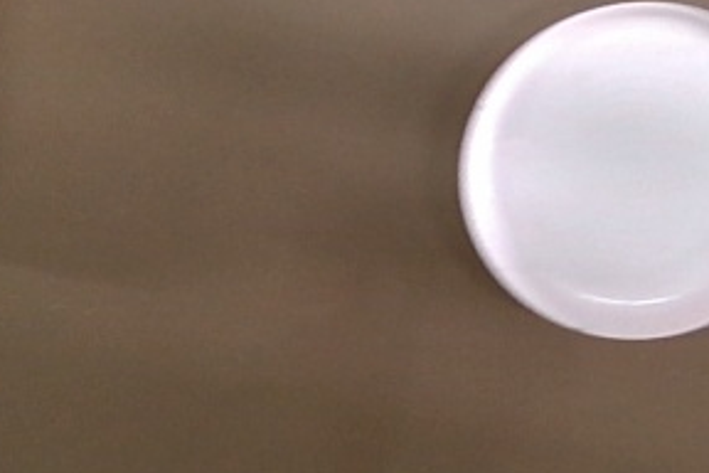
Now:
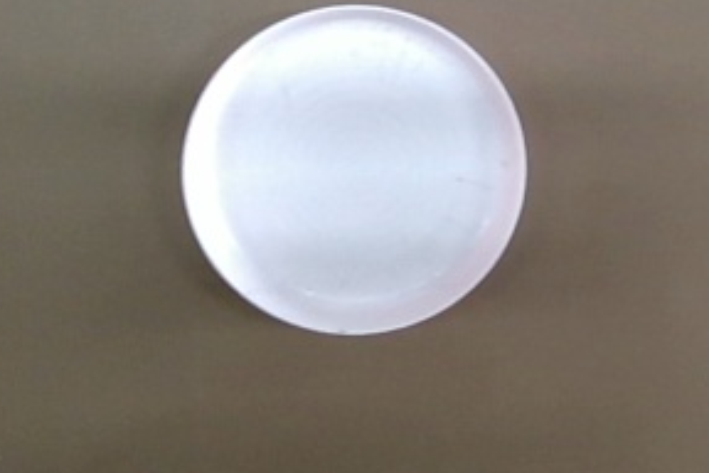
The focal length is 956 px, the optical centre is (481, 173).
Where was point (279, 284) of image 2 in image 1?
[530, 268]
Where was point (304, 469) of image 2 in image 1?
[507, 453]
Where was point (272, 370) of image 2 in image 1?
[500, 349]
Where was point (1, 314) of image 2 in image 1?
[260, 236]
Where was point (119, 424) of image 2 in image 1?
[343, 367]
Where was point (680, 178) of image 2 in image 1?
out of view
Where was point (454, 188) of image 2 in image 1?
out of view
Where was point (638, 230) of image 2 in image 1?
out of view
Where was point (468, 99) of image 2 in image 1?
out of view
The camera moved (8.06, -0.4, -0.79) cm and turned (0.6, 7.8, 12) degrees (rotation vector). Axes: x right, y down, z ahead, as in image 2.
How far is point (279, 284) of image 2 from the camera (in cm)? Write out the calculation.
Same point in image 1: (530, 268)
Lens distortion: small
Corrected for the turn = (530, 268) rotated by (-0.6, -7.8, -12) degrees = (420, 279)
Parallax in x = 420 − 279 = 141 px
Pixels from centre = 420 − 481 = -61 px
Depth = (focal length × move right − pixels from centre × move ahead) ÷ parallax = (956 × 8.06 − (-61) × (-0.79)) ÷ 141 = (7705.36 − 48.19) ÷ 141 = 7657.17 ÷ 141 = 54.3 cm
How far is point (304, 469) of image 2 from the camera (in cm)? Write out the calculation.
Same point in image 1: (507, 453)
Lens distortion: small
Corrected for the turn = (507, 453) rotated by (-0.6, -7.8, -12) degrees = (436, 466)
Parallax in x = 436 − 304 = 132 px
Pixels from centre = 436 − 481 = -45 px
Depth = (focal length × move right − pixels from centre × move ahead) ÷ parallax = (956 × 8.06 − (-45) × (-0.79)) ÷ 132 = (7705.36 − 35.55) ÷ 132 = 7669.81 ÷ 132 = 58.1 cm
